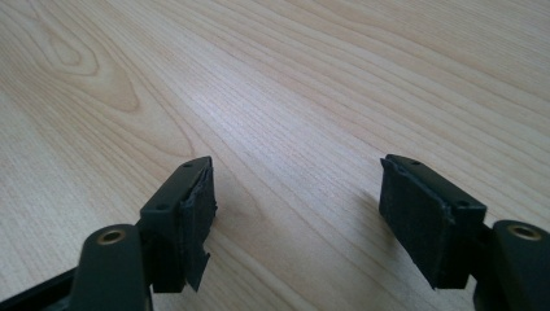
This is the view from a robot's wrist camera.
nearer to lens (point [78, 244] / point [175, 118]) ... Point [78, 244].
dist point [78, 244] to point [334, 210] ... 9.7 cm.
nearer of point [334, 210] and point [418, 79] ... Point [334, 210].
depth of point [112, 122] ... 13.0 cm.
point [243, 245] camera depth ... 10.4 cm.
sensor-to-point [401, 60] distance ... 15.0 cm.
